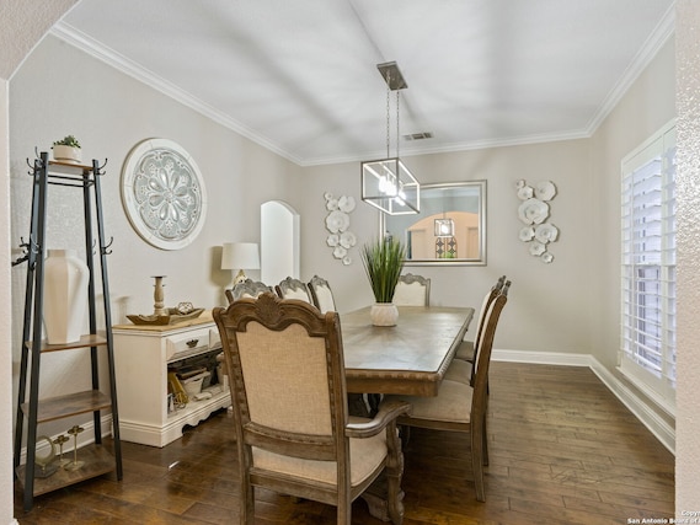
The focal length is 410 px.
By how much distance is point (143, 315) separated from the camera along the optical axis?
2986mm

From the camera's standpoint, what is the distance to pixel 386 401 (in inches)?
69.4

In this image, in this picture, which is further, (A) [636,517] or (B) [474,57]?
(B) [474,57]

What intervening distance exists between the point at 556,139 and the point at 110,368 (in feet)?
16.1

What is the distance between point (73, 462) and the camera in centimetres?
219

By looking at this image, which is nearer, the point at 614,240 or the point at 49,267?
the point at 49,267

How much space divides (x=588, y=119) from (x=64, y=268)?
188 inches

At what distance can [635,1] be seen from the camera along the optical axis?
238 cm

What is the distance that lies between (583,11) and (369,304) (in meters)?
3.80

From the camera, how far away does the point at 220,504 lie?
6.41ft

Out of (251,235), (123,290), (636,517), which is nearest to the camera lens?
(636,517)

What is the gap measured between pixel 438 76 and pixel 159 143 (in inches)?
90.0

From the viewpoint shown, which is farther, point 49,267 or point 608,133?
point 608,133

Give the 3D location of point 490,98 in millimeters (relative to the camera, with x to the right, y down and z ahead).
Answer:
(1265, -1477, 3736)

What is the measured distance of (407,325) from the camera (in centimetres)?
287

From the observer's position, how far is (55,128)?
2496 millimetres

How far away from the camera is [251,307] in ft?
4.52

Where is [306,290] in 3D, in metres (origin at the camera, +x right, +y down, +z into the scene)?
(-0.35, 0.23, 3.34)

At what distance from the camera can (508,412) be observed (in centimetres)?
317

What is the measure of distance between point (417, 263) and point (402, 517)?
369 cm

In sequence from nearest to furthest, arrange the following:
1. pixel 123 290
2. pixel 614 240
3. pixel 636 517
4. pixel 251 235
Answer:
pixel 636 517, pixel 123 290, pixel 614 240, pixel 251 235

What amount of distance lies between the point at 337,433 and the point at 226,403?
2147mm

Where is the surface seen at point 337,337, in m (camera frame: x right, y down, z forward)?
(-0.04, 0.24, 1.31)
